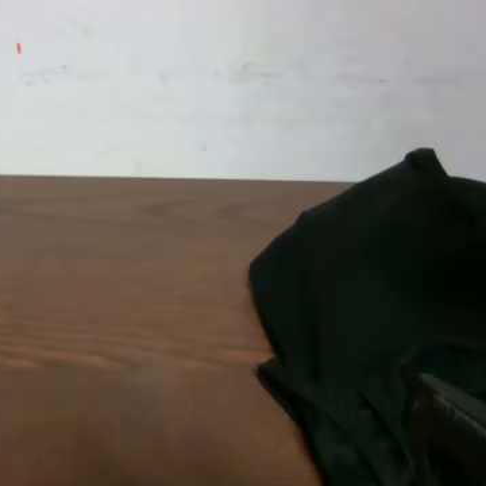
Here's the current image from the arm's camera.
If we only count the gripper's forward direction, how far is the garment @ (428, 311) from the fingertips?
About 0.238 m
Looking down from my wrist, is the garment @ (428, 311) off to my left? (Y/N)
N
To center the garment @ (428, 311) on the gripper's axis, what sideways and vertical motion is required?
Right: 0.205 m, down: 0.143 m
